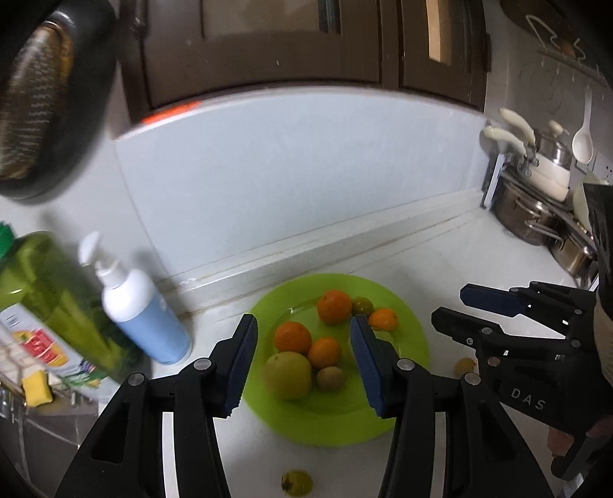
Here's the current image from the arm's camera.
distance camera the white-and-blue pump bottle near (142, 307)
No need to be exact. That's 18 centimeters.
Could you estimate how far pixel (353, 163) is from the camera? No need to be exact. 29 centimeters or so.
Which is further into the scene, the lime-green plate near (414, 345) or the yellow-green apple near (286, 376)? That would be the lime-green plate.
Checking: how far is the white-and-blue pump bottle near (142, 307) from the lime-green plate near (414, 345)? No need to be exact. They're about 29 centimeters apart.
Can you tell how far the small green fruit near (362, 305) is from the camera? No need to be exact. It's about 27 centimeters away.
